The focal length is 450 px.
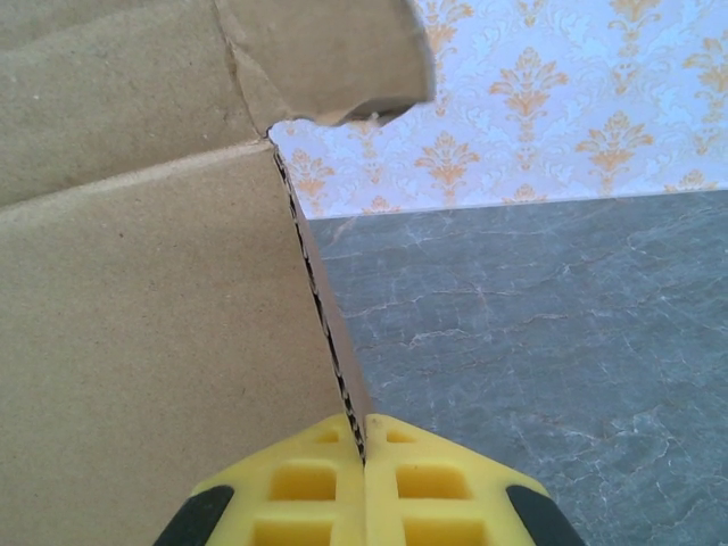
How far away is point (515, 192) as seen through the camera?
0.43 metres

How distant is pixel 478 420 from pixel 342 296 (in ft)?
0.49

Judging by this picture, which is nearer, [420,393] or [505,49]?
[420,393]

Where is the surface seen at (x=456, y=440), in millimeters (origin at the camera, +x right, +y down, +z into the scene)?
(51, 100, 258)

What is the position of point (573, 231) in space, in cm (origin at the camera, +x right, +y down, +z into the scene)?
(16.9, -3.1, 36.5)

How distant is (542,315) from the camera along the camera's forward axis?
12.20 inches

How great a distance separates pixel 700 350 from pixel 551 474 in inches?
4.90

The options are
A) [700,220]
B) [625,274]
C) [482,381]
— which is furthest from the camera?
[700,220]

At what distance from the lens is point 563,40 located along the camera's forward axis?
336mm

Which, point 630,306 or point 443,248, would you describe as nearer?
point 630,306

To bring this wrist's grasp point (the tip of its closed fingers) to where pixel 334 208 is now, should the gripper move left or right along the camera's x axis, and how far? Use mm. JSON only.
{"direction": "left", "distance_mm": 36}

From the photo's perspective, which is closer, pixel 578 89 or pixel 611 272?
pixel 611 272

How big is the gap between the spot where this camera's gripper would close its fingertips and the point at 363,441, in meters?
0.02

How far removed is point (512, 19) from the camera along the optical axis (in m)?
0.33

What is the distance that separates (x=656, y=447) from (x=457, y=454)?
8.68 inches

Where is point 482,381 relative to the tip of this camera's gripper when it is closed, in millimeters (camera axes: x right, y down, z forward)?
(72, 36, 189)

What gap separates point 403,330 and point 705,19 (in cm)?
30.9

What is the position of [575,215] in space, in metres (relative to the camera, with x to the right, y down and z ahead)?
(0.177, -0.046, 0.379)

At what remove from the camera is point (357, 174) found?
444mm

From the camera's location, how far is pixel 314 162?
443 millimetres

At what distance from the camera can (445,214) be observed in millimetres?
418

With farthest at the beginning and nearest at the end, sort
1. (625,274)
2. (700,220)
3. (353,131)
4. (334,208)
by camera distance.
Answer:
(334,208), (353,131), (700,220), (625,274)

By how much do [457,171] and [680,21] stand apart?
195 millimetres

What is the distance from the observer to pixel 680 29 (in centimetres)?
31.9

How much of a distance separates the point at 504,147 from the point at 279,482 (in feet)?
1.26

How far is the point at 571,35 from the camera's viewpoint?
333 mm

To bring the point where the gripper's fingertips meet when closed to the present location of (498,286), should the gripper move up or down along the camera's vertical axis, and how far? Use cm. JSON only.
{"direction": "up", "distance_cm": 2.2}
